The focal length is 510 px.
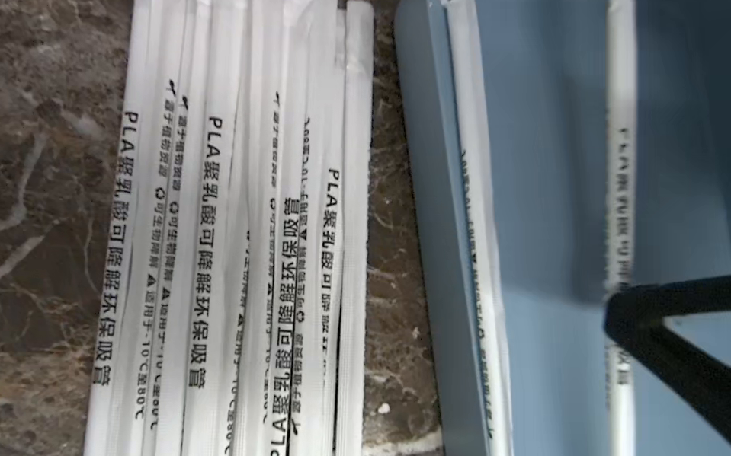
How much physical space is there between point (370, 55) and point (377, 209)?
6.0 centimetres

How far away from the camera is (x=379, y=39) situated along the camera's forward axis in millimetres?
226

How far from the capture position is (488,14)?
9.55 inches

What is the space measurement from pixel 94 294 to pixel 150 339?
2.6 cm

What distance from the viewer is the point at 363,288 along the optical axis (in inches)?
7.87

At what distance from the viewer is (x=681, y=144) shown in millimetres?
275

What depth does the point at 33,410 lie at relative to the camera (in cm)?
15.7

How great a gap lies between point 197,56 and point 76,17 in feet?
0.153

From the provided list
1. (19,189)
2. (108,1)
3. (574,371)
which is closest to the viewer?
(19,189)

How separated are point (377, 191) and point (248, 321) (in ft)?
0.244

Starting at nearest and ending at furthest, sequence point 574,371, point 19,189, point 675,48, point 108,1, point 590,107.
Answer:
point 19,189 < point 108,1 < point 574,371 < point 590,107 < point 675,48

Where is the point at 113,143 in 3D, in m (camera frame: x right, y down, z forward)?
(-0.094, -0.029, 0.180)

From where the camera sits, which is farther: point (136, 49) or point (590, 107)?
point (590, 107)

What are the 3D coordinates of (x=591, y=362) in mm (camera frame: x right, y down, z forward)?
(97, 56, 235)

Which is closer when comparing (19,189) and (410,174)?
(19,189)

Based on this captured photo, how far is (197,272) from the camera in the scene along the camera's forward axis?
0.175m

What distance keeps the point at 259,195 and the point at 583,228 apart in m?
0.148

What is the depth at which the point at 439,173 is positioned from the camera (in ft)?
0.649

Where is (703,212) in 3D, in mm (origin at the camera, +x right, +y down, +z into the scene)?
(162, -6, 273)

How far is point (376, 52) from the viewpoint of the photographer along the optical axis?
8.84 inches

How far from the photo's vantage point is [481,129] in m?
0.213

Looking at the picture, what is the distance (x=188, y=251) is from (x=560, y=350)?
0.527ft

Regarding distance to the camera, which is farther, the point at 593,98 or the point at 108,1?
the point at 593,98
